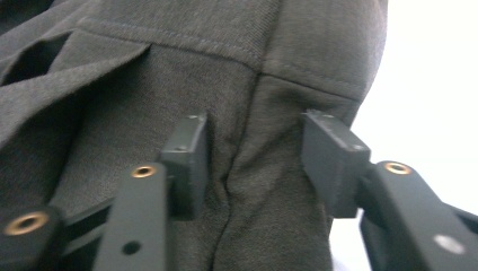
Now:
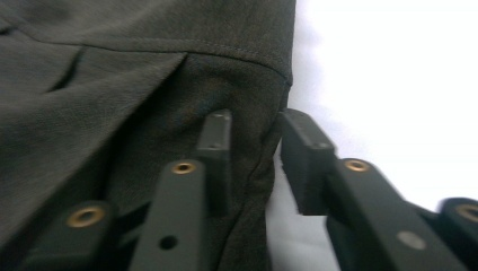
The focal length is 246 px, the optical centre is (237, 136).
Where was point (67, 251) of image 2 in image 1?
on the gripper
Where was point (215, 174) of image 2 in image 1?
on the gripper
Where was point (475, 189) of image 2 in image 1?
out of view
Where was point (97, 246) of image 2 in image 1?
on the gripper
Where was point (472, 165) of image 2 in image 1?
out of view
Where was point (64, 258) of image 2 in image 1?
on the gripper
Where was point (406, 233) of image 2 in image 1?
on the gripper
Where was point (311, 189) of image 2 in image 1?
on the gripper
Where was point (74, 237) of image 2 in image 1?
on the gripper
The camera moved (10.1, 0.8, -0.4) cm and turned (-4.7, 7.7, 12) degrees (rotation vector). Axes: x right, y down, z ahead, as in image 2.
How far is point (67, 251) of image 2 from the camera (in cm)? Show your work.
In image 1: it moves with the camera, so can't triangulate
Depth by eye ≈ 5.1 cm
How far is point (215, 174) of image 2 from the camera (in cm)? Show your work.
In image 1: it moves with the camera, so can't triangulate
Depth by eye ≈ 8.0 cm
